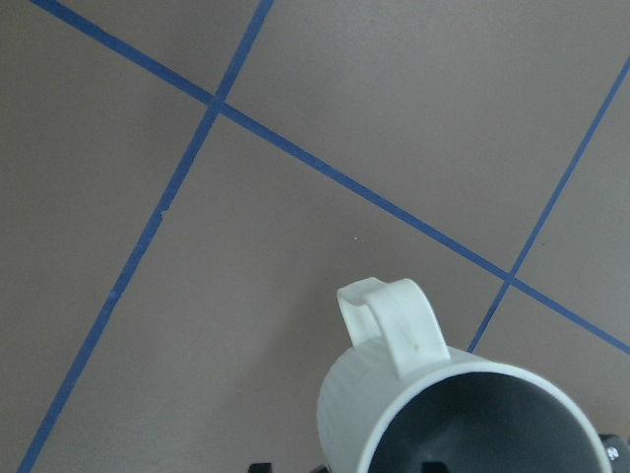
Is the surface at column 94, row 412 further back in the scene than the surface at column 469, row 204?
nope
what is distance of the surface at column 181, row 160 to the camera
38.7 cm.
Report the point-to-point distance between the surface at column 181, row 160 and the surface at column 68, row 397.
It comes to 23.0 cm.
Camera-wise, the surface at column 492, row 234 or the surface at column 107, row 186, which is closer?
the surface at column 107, row 186
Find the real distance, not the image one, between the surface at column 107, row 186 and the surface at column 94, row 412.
Best guess: 20.4 cm.
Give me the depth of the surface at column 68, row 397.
About 39.8 cm from the camera.
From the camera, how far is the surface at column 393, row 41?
Its depth is about 42.9 cm.
